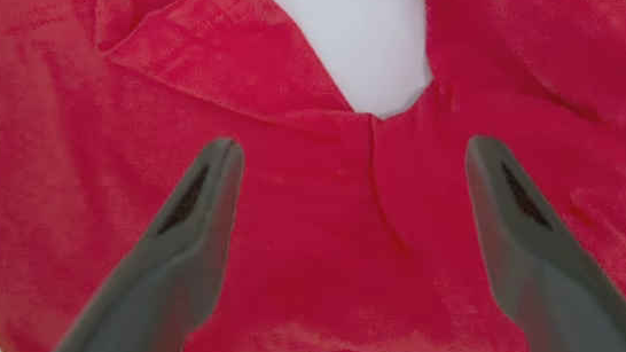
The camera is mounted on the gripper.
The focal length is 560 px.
### Is the spot at pixel column 110, row 71 more distant from the camera than 20 inches?
No.

### Distance, the spot at pixel column 114, row 29 to the spot at pixel column 408, row 137?
4.5 inches.

### Could you check which is nearer to the camera, the spot at pixel column 586, row 83 or the spot at pixel column 502, row 71?
The spot at pixel column 586, row 83.

### Depth to the spot at pixel column 114, row 29, please.
8.0 inches.

### Could you estimate how much farther the spot at pixel column 408, row 137 is from the camera than the spot at pixel column 587, row 180?
2.6 inches.

### Let me know the depth of the spot at pixel column 509, row 6.
6.1 inches.

